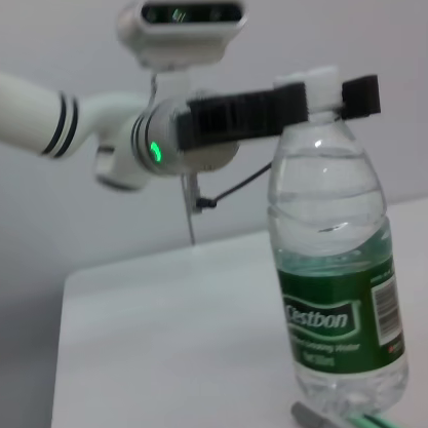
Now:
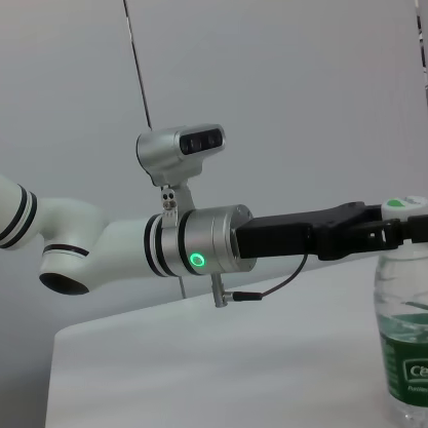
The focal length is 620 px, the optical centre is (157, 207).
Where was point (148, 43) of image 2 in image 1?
out of view
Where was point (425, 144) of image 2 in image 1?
out of view
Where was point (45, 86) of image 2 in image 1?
[53, 26]
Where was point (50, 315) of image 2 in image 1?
[60, 260]
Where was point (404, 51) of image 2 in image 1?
out of view
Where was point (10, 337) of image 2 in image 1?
[21, 280]
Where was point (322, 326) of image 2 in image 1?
hidden
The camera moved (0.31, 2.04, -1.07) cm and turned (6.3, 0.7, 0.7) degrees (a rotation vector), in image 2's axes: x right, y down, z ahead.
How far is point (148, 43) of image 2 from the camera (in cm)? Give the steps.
In image 1: out of view, so can't triangulate
Estimated depth: about 84.7 cm
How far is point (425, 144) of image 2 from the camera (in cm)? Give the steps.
In image 1: out of view, so can't triangulate
Estimated depth: about 91.1 cm
